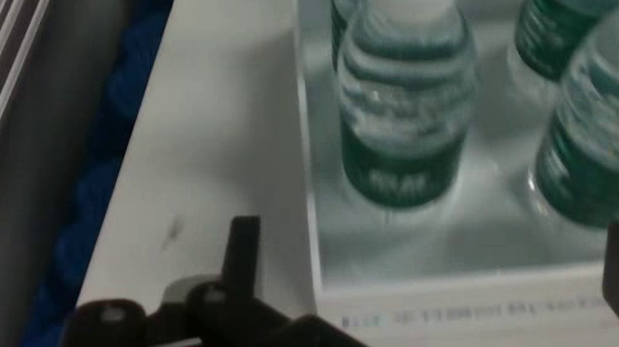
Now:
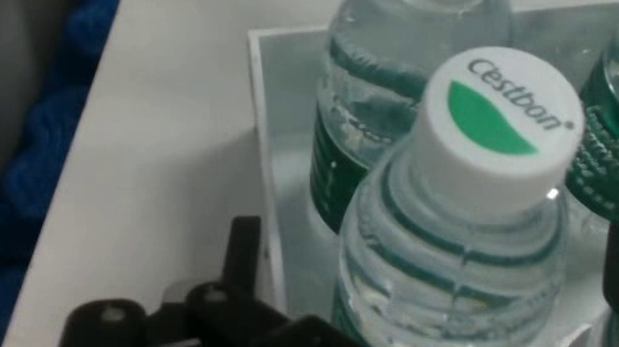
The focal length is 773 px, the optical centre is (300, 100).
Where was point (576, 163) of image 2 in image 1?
[524, 38]
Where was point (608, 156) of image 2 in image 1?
[541, 29]
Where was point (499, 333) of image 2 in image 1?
[431, 113]
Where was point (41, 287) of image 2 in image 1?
[142, 135]
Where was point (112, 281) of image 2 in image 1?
[191, 131]
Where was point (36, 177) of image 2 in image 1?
[129, 85]
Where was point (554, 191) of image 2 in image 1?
[447, 12]
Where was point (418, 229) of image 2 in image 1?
[372, 42]
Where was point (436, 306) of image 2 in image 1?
[387, 95]
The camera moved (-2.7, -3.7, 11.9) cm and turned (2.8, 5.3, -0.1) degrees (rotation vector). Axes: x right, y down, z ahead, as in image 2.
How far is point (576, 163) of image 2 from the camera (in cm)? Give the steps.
Same point in image 1: (524, 38)
Lens distortion: small
Without the rotation = (524, 38) rotated by (-2.8, -5.3, 0.1) degrees = (448, 77)
Shift in x = 448 − 576 = -128 px
Pixels from centre = 448 − 300 = 148 px
Depth = (focal length × move right − pixels from centre × move ahead) / shift = (773 × (-2.7) − 148 × 11.9) / (-128) = (-2087.1 − 1761.2) / (-128) = -3848.3 / (-128) = 30.1 cm
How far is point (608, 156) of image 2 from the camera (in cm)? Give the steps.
Same point in image 1: (541, 29)
Lens distortion: small
Without the rotation = (541, 29) rotated by (-2.8, -5.3, 0.1) degrees = (464, 69)
Shift in x = 464 − 608 = -144 px
Pixels from centre = 464 − 300 = 164 px
Depth = (focal length × move right − pixels from centre × move ahead) / shift = (773 × (-2.7) − 164 × 11.9) / (-144) = (-2087.1 − 1951.6) / (-144) = -4038.7 / (-144) = 28.0 cm
